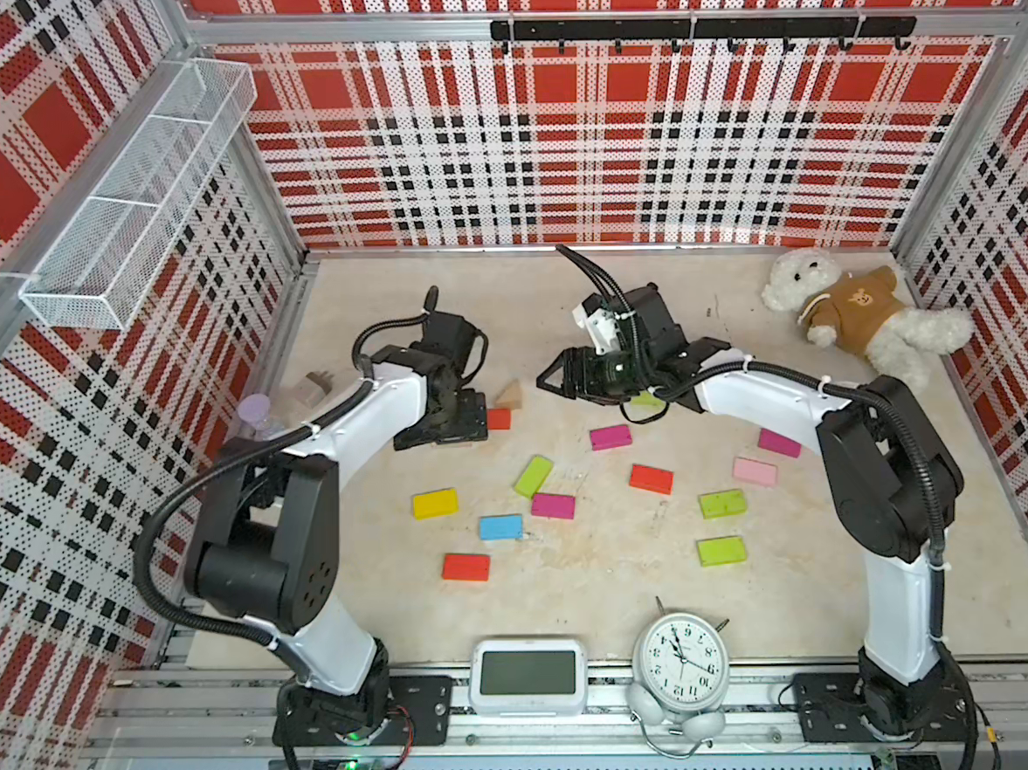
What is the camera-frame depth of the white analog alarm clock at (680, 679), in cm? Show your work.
Physical size ~ 10.6 cm
Edges: (634, 672), (726, 686)
Size in pixels = sqrt((726 - 634)**2 + (686 - 672)**2) = 93 px
Focal length ~ 640 px
Distance = focal length * physical size / size in pixels = 640 * 10.6 / 93 = 72.9 cm
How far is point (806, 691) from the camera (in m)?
0.760
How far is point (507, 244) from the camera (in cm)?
128.9
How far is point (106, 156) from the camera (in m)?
0.752
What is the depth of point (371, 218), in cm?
124.1
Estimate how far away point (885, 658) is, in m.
0.638
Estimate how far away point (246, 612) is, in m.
0.471
